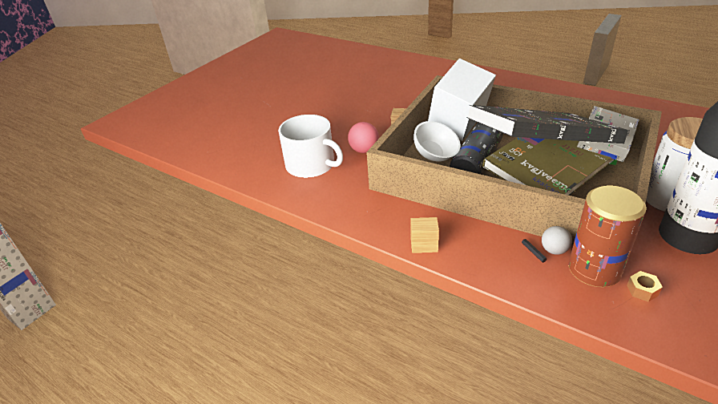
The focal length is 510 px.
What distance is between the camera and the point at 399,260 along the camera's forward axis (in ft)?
2.395

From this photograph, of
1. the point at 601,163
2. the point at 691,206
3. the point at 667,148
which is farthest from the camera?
the point at 601,163

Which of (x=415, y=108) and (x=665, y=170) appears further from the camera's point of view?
(x=415, y=108)

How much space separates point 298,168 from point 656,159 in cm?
56.2

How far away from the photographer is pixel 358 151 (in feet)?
3.056

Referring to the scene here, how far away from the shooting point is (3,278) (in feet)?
5.423

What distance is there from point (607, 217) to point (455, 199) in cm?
23.7

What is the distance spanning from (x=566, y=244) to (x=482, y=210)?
0.133 meters

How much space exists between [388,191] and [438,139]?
0.440 ft

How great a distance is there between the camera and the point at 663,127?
3.093 feet

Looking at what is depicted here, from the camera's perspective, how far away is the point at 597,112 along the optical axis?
84.0 cm

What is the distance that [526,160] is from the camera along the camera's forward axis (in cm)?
80.5

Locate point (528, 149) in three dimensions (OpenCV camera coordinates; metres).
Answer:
(0.276, -0.086, 0.825)

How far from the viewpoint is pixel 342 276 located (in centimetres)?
185.6

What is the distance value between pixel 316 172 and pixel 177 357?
1.052 metres

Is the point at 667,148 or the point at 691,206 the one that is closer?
the point at 691,206

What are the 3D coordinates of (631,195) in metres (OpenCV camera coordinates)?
(0.329, -0.008, 0.612)

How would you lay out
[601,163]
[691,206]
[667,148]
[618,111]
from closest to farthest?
[691,206]
[667,148]
[601,163]
[618,111]

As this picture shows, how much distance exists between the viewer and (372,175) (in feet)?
2.741

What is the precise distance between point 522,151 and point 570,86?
37.1cm

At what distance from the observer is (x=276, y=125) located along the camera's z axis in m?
1.049

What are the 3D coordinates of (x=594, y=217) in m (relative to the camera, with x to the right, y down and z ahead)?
(0.281, 0.019, 0.603)
